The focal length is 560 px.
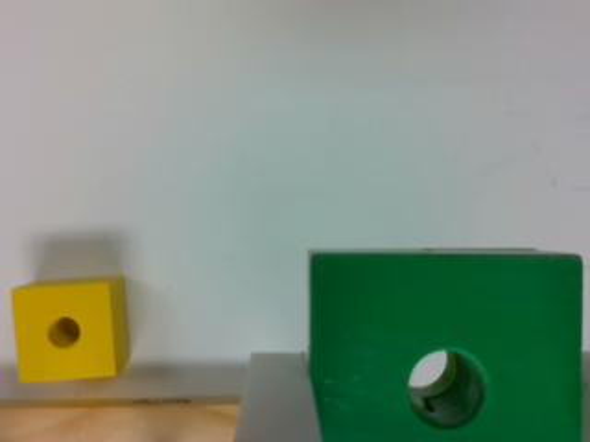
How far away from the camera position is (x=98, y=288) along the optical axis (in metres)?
0.283

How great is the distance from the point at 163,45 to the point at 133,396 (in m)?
0.190

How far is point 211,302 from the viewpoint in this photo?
0.310 meters

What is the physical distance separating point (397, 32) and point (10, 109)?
0.676 feet

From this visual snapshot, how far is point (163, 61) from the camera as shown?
0.975ft

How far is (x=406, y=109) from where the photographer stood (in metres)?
0.306

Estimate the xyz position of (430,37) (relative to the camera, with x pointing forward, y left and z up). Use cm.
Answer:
(30.3, -7.2, 9.7)

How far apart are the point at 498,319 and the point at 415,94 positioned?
0.214 meters

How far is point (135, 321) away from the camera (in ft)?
1.013

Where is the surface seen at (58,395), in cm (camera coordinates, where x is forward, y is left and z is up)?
(31.0, 12.9, -9.5)

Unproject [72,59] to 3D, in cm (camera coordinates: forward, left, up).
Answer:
(29.5, 11.5, 8.3)

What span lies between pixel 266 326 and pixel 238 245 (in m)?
0.048

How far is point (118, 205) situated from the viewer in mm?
302

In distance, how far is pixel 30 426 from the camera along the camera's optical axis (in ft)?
0.986

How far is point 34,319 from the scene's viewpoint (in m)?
0.282

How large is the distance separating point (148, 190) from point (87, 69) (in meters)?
0.069

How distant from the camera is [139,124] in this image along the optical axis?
0.299 meters

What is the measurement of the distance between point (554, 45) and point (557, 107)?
34 mm
